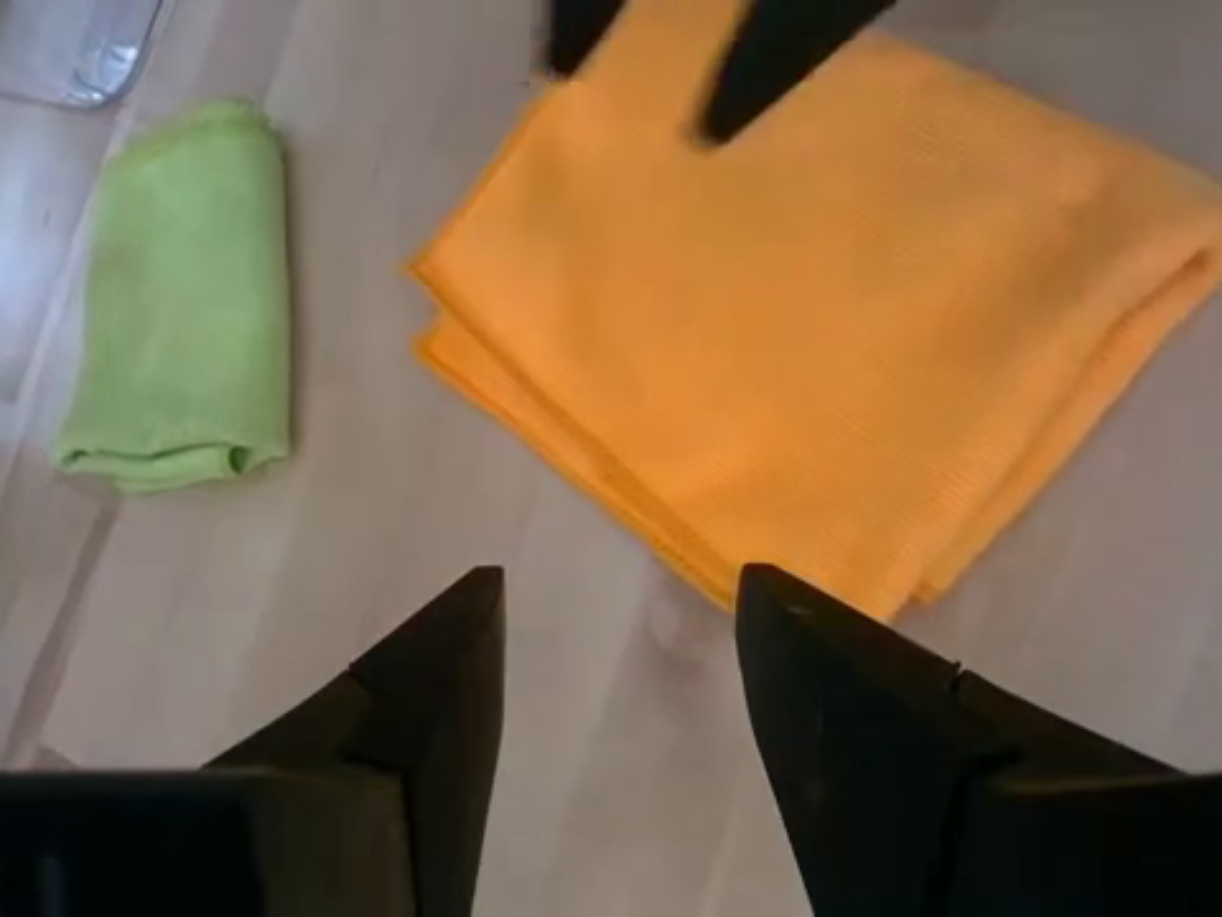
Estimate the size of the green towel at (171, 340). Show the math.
Actual span ≈ 15.8 cm
Opposite edges: (171, 123), (171, 487)
Span in the image = 487 - 123 = 364 px
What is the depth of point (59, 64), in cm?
43.1
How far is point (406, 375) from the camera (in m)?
0.31
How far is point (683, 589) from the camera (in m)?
0.26
